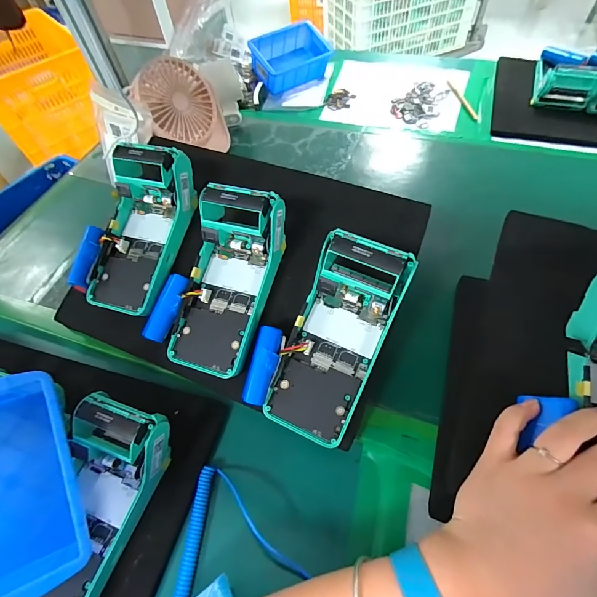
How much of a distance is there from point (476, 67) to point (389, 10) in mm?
1209

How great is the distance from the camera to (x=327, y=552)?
0.282 meters

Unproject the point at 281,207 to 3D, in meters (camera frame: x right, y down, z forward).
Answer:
(-0.015, -0.083, 0.316)

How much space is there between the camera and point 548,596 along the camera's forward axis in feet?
0.616

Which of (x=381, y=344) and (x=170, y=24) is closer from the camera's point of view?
(x=381, y=344)

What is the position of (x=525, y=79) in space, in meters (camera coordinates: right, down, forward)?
(0.412, -0.398, 0.629)

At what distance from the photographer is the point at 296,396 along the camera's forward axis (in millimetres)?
303

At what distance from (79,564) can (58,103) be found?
5.464ft

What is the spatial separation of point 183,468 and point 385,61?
817 mm

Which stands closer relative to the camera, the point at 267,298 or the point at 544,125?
the point at 267,298

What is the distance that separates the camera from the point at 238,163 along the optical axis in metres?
0.394

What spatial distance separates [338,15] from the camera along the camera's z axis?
5.507 ft

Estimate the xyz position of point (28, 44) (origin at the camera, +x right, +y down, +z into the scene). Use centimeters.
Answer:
(-125.8, -118.4, 161.4)

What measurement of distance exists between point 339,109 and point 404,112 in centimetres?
11.6

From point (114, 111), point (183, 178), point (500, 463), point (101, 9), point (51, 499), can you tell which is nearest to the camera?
point (500, 463)

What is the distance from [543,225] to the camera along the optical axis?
0.309 meters

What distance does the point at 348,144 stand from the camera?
0.559m

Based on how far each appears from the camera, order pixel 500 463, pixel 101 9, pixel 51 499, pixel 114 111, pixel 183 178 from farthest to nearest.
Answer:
pixel 101 9 → pixel 114 111 → pixel 183 178 → pixel 51 499 → pixel 500 463

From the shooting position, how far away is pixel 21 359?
1.257 ft

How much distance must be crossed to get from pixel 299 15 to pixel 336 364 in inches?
104.08

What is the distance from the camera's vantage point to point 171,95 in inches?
18.84

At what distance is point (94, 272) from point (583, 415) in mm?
427

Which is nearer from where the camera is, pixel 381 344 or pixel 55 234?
pixel 381 344
